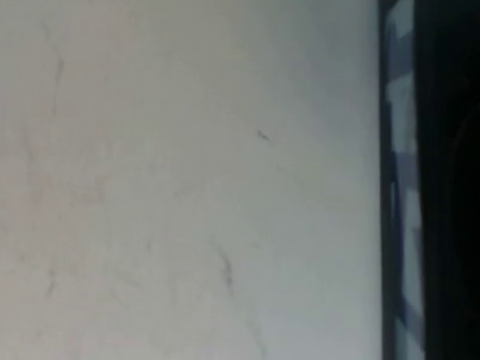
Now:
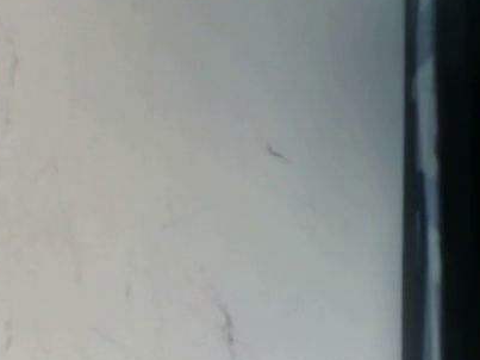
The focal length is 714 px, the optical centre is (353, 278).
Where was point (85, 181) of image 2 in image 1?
[115, 159]
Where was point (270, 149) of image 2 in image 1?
[260, 134]
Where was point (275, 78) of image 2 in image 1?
[264, 79]
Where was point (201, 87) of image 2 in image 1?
[207, 86]
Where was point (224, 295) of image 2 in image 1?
[225, 246]
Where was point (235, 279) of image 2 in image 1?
[233, 234]
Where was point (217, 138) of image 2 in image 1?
[219, 125]
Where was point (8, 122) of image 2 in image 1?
[54, 112]
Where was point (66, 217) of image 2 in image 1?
[100, 187]
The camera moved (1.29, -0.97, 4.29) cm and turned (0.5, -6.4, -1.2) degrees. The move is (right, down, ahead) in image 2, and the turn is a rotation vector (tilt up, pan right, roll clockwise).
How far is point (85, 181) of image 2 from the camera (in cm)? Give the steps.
Same point in image 1: (115, 159)
Lens distortion: small
Corrected for the turn = (115, 159) rotated by (-0.5, 6.4, 1.2) degrees = (203, 165)
Shift in x = 203 - 85 = 118 px
Pixels from centre = 203 - 353 = -150 px
Depth = (focal length * move right - pixels from centre * move ahead) / shift = (714 * 1.29 - (-150) * 4.29) / 118 = (921.06 - (-643.5)) / 118 = 1564.56 / 118 = 13.3 cm
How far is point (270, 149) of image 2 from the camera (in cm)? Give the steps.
Same point in image 1: (260, 134)
Lens distortion: small
Corrected for the turn = (260, 134) rotated by (-0.5, 6.4, 1.2) degrees = (343, 141)
Shift in x = 343 - 270 = 73 px
Pixels from centre = 343 - 353 = -10 px
Depth = (focal length * move right - pixels from centre * move ahead) / shift = (714 * 1.29 - (-10) * 4.29) / 73 = (921.06 - (-42.9)) / 73 = 963.96 / 73 = 13.2 cm
